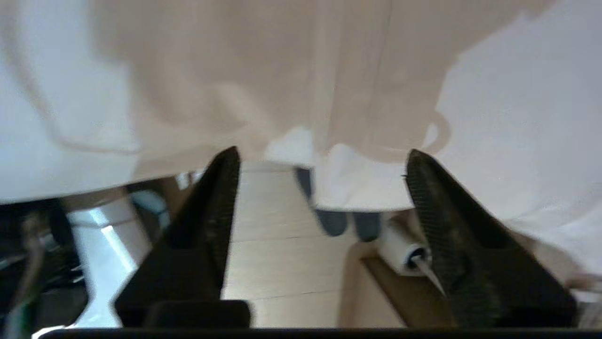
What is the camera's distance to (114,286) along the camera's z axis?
1.787ft
